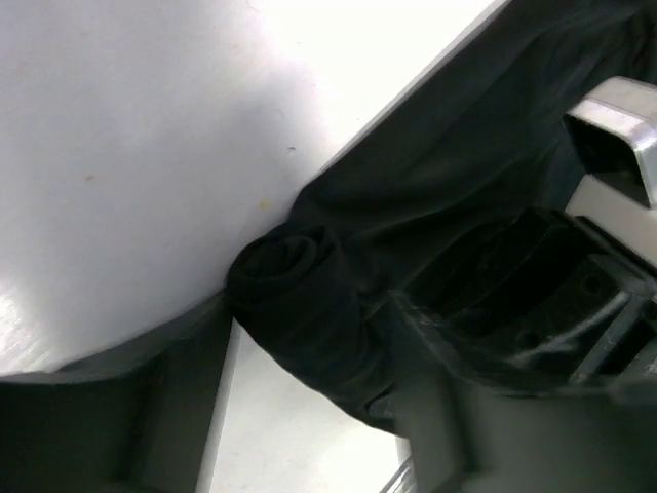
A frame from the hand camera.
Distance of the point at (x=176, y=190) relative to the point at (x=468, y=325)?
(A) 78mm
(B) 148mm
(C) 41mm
(B) 148mm
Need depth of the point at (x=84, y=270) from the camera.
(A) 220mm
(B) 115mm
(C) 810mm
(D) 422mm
(B) 115mm
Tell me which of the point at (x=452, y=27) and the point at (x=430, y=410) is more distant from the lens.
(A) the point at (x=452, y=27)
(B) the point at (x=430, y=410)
(A) the point at (x=452, y=27)
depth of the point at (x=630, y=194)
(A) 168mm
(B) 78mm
(A) 168mm
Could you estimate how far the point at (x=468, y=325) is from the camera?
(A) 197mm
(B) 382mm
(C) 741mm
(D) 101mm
(A) 197mm
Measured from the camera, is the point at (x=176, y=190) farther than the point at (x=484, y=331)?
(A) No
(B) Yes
(A) No
